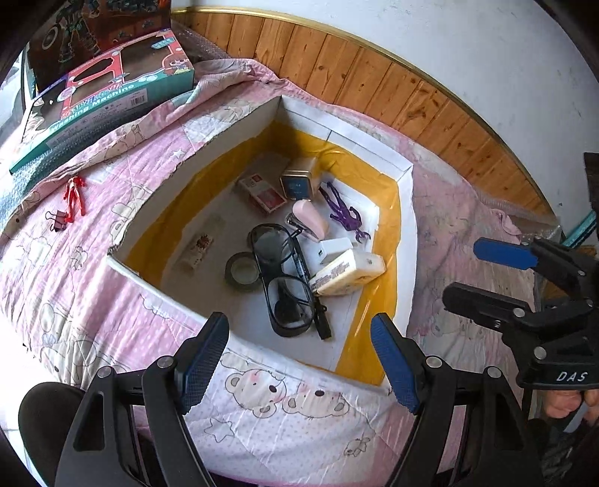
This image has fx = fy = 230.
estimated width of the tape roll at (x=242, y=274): 4.1 centimetres
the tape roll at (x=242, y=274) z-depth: 26.3 centimetres
